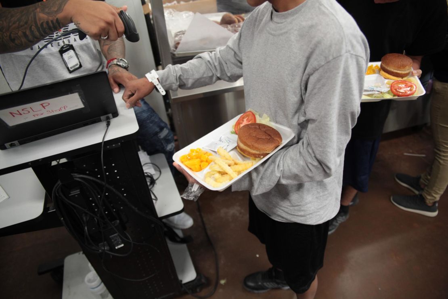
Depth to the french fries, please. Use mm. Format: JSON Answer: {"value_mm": 628}
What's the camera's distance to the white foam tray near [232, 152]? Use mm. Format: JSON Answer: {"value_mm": 695}
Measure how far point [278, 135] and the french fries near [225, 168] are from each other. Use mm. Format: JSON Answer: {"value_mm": 121}
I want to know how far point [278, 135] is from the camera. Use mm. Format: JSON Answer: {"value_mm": 630}
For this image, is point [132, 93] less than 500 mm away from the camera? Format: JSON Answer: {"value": false}
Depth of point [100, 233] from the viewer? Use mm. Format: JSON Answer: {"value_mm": 794}
